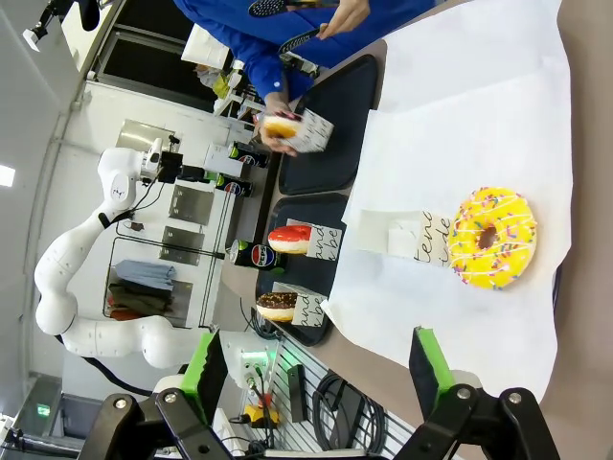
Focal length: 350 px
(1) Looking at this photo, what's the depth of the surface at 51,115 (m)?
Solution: I'd say 3.040 m.
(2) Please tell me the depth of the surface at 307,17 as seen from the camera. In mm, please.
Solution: Its depth is about 630 mm.
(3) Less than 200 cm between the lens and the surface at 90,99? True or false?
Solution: False.
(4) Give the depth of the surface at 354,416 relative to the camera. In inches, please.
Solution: I'd say 25.1 in.
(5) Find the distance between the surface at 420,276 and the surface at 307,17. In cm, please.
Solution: Around 57.9 cm.
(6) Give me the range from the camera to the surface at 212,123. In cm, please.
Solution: Roughly 431.1 cm from the viewpoint.
